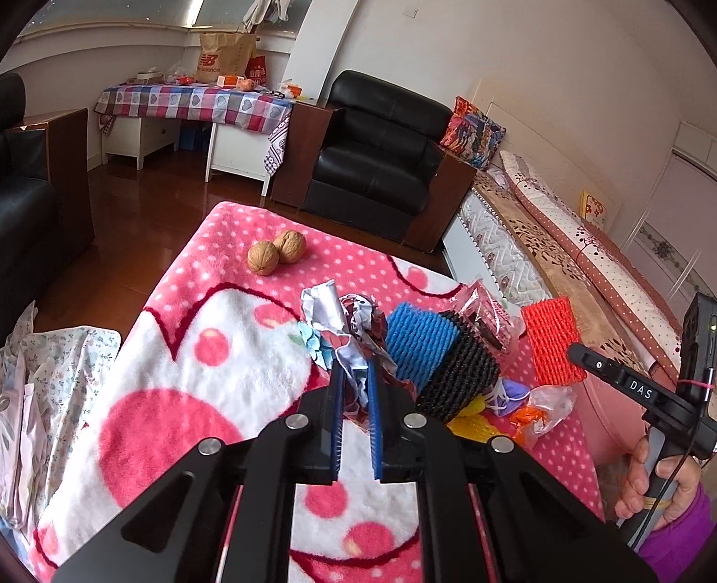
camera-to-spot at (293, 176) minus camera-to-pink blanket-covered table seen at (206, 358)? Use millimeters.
about 1071 mm

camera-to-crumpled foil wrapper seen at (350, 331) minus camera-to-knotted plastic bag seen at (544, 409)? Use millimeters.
about -86 mm

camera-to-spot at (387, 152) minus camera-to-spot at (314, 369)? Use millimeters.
about 1288 mm

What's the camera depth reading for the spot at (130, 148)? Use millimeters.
about 1128 mm

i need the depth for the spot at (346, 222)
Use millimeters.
about 1401 mm

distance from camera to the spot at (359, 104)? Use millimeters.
about 1450 mm

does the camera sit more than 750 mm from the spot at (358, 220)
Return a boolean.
true

